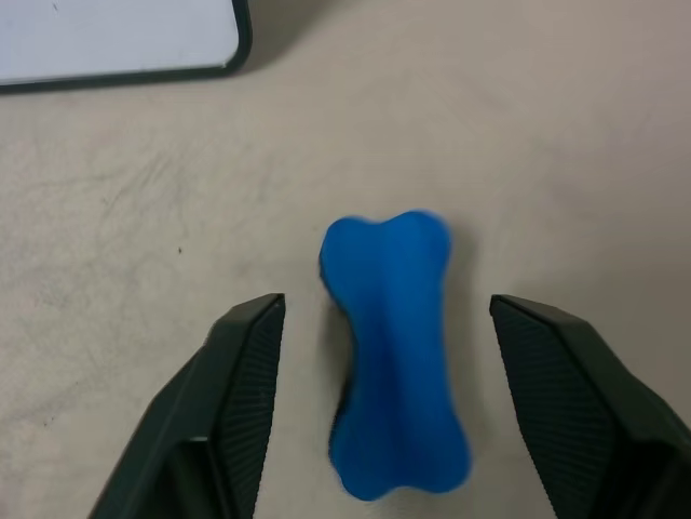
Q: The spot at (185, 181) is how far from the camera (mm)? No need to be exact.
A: 139 mm
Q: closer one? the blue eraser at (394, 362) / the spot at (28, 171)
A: The blue eraser at (394, 362)
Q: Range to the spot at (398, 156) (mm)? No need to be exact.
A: 142 mm
